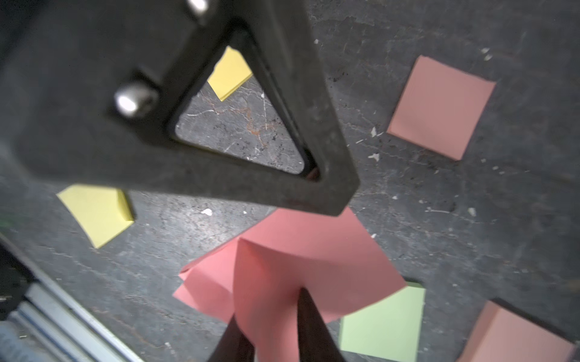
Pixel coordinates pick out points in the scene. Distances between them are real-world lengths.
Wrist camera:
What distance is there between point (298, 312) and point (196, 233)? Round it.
approx 20cm
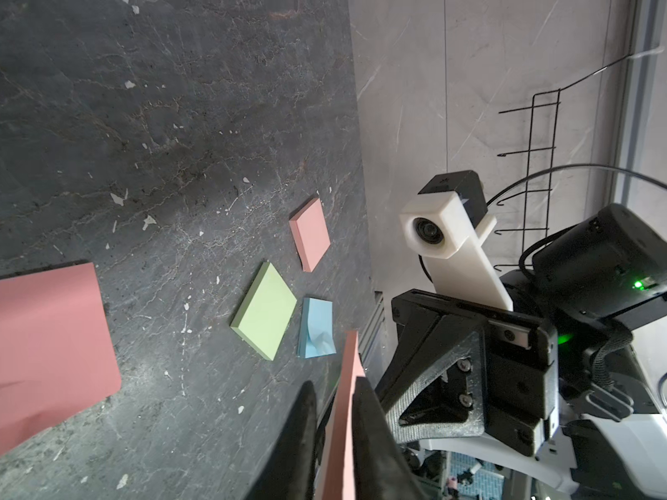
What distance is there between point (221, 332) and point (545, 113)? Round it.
approx 65cm
